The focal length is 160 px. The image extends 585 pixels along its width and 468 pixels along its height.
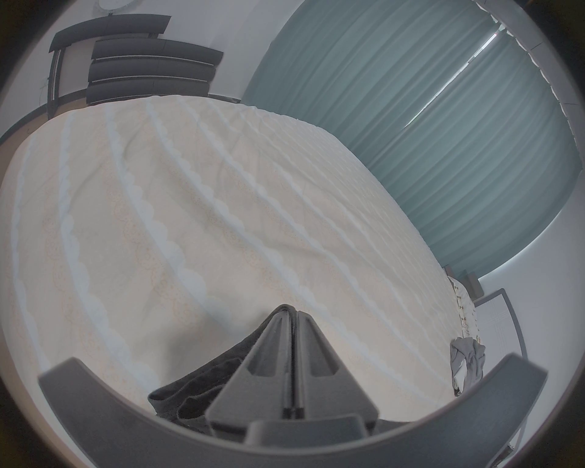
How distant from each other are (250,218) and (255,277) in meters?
0.074

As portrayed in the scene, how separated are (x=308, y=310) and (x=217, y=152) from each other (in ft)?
0.857

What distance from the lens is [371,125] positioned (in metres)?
1.106

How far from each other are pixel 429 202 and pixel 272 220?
1538mm

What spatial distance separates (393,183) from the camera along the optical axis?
1.210 m

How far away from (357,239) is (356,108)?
1.427 metres

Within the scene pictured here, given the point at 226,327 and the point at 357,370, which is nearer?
the point at 226,327

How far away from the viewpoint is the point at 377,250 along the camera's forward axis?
0.340 metres

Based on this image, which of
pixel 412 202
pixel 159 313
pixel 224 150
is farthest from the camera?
pixel 412 202

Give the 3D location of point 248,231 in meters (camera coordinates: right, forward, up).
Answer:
(-0.049, 0.177, 0.002)

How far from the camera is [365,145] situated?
47.31 inches

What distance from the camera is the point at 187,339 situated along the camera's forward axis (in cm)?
9.1

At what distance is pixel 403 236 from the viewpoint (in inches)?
22.94

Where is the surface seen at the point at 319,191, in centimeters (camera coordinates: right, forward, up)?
(6.0, 33.2, 9.2)

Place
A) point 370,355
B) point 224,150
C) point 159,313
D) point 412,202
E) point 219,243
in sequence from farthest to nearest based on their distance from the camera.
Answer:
1. point 412,202
2. point 224,150
3. point 370,355
4. point 219,243
5. point 159,313

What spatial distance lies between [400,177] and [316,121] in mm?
938

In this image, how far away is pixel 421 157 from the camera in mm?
992

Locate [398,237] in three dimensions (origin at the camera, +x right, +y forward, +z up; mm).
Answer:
(397, 518, -14)

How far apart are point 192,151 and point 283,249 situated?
0.197m

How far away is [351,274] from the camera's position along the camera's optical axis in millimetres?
235

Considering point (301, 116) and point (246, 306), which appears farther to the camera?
point (301, 116)

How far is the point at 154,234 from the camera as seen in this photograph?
0.112 m
